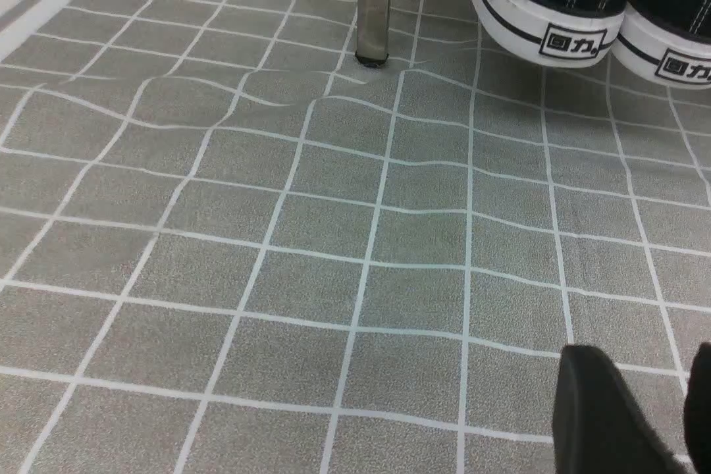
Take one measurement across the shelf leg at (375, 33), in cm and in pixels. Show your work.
True size ≈ 2.3 cm
Edge pixels: (355, 33), (388, 34)
Size in the image = √((388 − 355)² + (34 − 33)²) = 33 px
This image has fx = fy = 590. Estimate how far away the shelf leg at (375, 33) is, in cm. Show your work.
Depth = focal length × true size / size in the image = 590 × 2.3 / 33 = 41.1 cm
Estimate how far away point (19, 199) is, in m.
0.289
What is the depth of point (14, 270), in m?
0.262
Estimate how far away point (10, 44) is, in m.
0.386
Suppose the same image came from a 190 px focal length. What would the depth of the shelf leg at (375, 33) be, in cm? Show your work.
Depth = focal length × true size / size in the image = 190 × 2.3 / 33 = 13.2 cm
